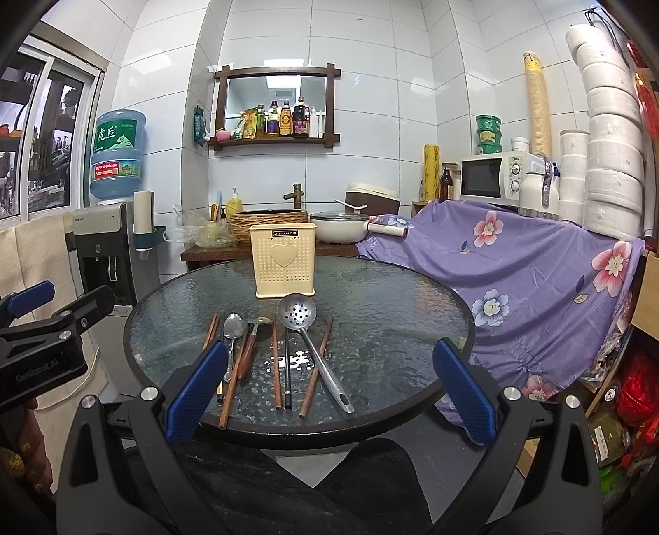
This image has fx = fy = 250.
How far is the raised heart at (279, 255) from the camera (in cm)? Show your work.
Real size ≈ 5.6 cm
Edge pixels: (271, 255), (296, 255)
Size in the image = 296 − 271 = 25 px
Distance from the camera = focal length × real size ÷ size in the image = 250 × 5.6 ÷ 25 = 56.0 cm
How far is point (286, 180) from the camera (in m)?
1.446
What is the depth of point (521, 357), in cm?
58.6
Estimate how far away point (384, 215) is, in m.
1.316
